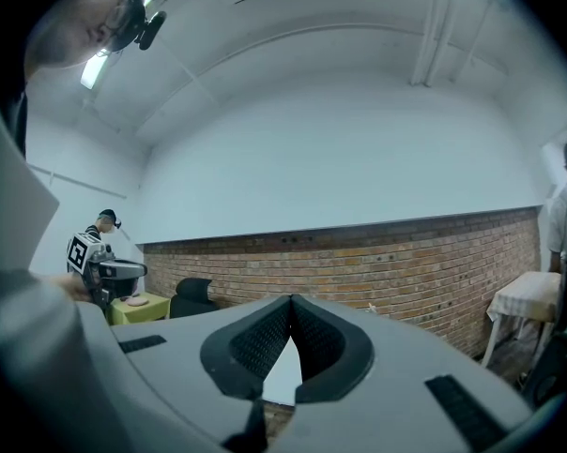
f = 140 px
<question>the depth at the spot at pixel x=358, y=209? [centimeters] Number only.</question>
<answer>77.3</answer>
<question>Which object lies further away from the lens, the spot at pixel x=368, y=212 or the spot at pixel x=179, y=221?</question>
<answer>spot at pixel x=179, y=221</answer>
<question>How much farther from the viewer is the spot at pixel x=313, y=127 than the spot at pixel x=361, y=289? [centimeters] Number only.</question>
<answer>12.4</answer>
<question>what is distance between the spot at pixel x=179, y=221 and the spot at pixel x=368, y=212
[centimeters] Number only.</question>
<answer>160.6</answer>
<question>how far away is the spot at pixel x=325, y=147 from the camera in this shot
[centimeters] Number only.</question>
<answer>88.9</answer>
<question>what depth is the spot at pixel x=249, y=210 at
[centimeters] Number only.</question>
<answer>100.0</answer>
